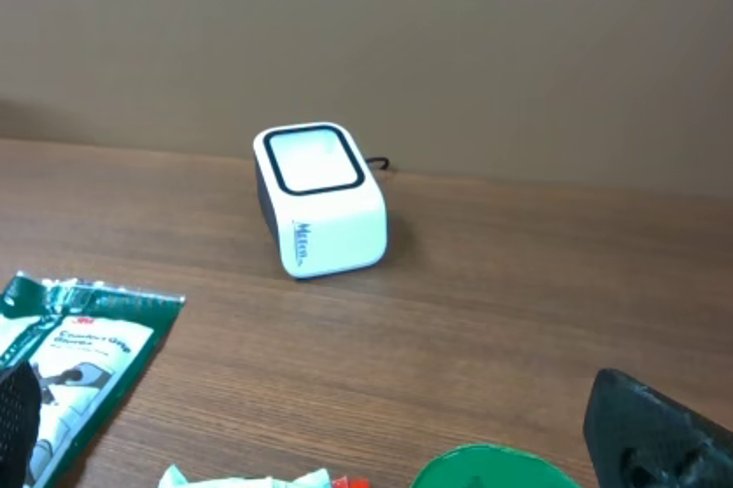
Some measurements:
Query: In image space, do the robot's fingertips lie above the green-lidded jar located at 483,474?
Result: Yes.
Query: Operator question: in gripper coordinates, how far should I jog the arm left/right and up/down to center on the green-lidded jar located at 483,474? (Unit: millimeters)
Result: The alignment correction needed for the green-lidded jar located at 483,474 in gripper coordinates is 60 mm right and 103 mm down.
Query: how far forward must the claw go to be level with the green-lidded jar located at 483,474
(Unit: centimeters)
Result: Around 6.7 cm forward.
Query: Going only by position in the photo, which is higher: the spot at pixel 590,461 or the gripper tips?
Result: The gripper tips are higher in the photo.
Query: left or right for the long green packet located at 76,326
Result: That's left.
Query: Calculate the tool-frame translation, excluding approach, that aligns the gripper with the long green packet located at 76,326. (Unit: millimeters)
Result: The gripper should go 160 mm left and 170 mm down.
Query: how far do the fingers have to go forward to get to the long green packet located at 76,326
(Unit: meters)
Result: That'd be 0.233 m.
